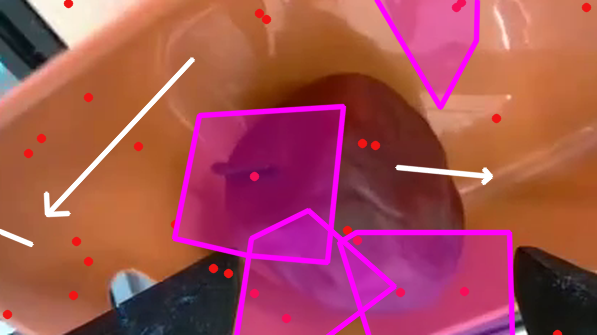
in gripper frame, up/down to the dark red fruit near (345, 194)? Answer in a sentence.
Looking through the wrist camera, the vertical separation between the gripper's forward line and the dark red fruit near (345, 194) is 0.014 m up.
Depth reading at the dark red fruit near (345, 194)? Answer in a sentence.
In camera coordinates, the dark red fruit near (345, 194) has a depth of 0.119 m.
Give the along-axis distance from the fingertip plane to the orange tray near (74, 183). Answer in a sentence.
Ignoring sideways offset, the orange tray near (74, 183) is ahead of the fingertips along the gripper's axis by 0.011 m.
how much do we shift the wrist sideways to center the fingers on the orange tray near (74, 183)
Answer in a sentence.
Taken left-right from the claw, the orange tray near (74, 183) is located 0.076 m to the left.
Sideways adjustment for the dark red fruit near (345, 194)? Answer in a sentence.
Compared with the fingertips, the dark red fruit near (345, 194) sits off to the side by 0.010 m to the left.
